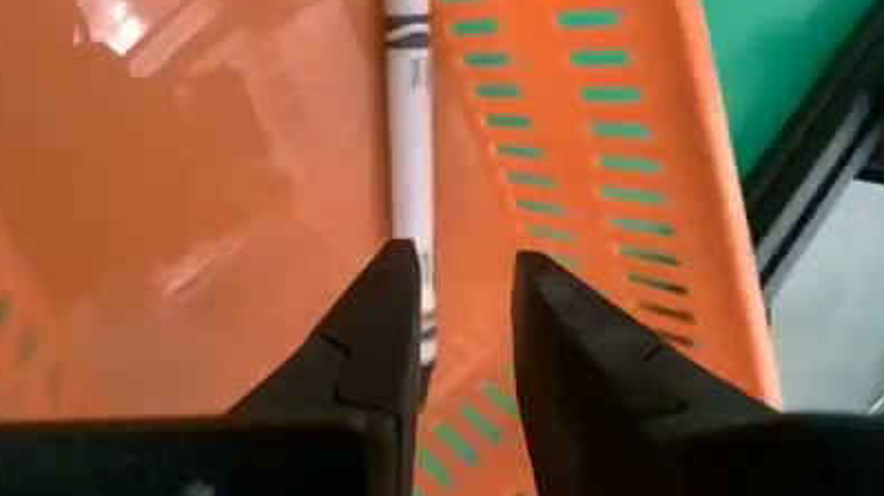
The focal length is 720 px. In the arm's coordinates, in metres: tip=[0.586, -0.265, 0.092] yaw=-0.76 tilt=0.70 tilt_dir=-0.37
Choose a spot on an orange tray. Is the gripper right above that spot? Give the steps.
Orange tray: at (34, 169)
Spot straight below the gripper: (305, 231)
Offset right in the picture ≈ -0.048 m
Offset up in the picture ≈ 0.015 m
Picture right, in the arm's axes = (cos(yaw), sin(yaw)) = (cos(-0.76), sin(-0.76)) = (0.725, -0.689)
Picture up, in the arm's axes = (-sin(yaw), cos(yaw)) = (0.689, 0.725)
Move = offset right · picture right + offset up · picture up = -0.048 · (0.725, -0.689) + 0.015 · (0.689, 0.725) = (-0.024, 0.044) m
Goal = tip + move = (0.586, -0.265) + (-0.024, 0.044) = (0.562, -0.221) m
Length of the move = √((-0.024)² + 0.044²) = 0.050 m
Lined up (within 0.02 m)? 0.050 ≥ 0.02, so no
